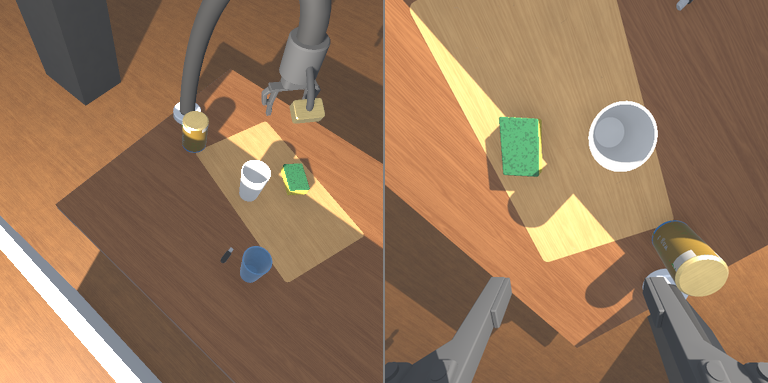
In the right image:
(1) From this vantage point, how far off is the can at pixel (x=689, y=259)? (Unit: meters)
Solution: Its depth is about 0.278 meters.
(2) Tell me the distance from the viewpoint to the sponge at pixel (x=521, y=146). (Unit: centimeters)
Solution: Looks like 30.5 centimeters.
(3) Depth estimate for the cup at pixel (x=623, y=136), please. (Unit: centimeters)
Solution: The depth is 32.3 centimeters.
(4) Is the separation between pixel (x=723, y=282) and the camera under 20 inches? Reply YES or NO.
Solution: YES
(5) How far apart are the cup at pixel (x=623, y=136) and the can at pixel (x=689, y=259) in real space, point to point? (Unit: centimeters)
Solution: Straight line: 20.5 centimeters.
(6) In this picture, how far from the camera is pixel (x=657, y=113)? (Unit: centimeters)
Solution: It's roughly 31.5 centimeters from the lens.
